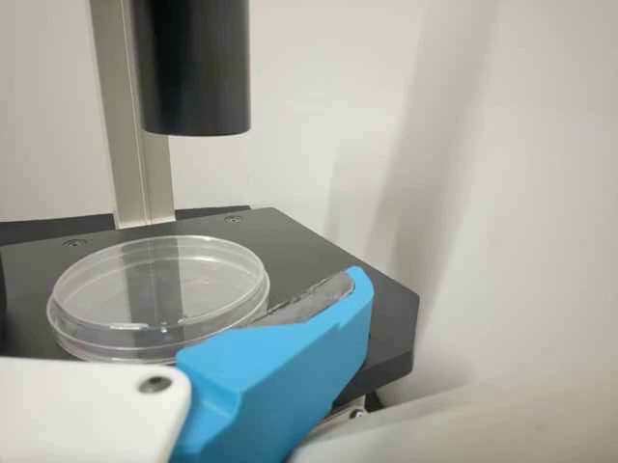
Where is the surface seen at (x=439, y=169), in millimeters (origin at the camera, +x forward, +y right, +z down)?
(378, 117, -55)

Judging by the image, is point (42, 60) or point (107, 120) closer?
point (107, 120)

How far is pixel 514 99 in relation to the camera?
313mm

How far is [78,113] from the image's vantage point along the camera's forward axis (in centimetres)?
70.5

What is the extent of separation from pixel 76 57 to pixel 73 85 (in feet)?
0.14

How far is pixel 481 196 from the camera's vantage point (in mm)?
347

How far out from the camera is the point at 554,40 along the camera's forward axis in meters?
0.28

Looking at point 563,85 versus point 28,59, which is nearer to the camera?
point 563,85

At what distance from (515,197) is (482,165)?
0.123 feet

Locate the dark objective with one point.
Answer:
(192,63)

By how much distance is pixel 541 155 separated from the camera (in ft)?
0.99

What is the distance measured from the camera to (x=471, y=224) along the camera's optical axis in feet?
1.18

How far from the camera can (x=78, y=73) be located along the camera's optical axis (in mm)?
683

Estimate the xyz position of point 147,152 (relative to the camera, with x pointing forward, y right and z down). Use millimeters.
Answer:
(286, -110, -53)

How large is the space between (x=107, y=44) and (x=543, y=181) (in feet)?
0.99

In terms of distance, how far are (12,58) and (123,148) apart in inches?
20.94

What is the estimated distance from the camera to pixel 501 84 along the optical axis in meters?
0.32
